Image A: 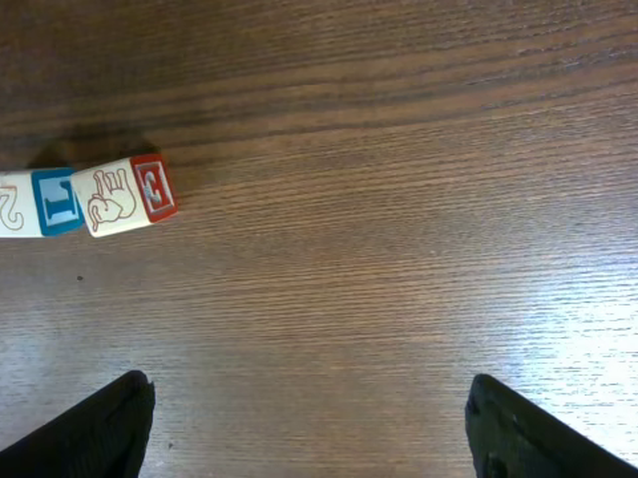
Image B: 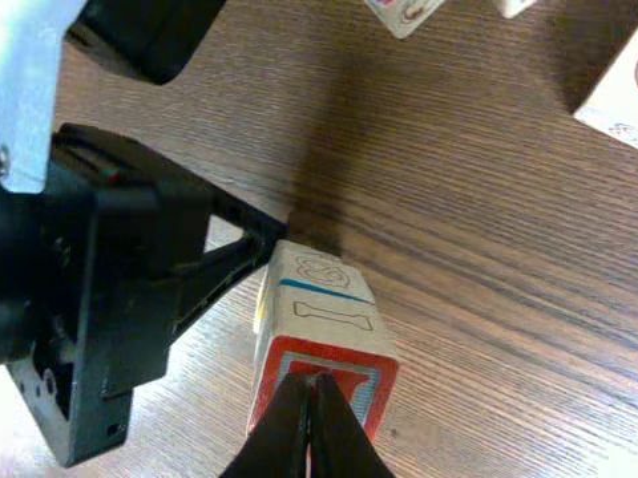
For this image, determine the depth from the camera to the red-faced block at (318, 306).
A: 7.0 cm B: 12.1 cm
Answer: B
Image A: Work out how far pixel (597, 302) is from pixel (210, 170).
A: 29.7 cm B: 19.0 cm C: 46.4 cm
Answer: B
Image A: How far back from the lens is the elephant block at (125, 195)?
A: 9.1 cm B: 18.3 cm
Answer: B
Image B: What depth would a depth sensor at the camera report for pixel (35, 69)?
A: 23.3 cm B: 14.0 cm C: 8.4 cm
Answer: C
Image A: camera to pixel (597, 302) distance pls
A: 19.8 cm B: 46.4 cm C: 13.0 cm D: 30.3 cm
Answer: A
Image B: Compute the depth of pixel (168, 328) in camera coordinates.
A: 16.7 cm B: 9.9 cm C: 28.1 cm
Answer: B
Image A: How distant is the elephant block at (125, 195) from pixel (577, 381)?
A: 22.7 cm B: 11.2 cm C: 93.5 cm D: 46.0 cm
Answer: A
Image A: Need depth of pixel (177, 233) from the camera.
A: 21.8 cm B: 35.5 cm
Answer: A
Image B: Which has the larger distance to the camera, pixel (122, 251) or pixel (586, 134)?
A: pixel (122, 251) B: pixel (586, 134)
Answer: B
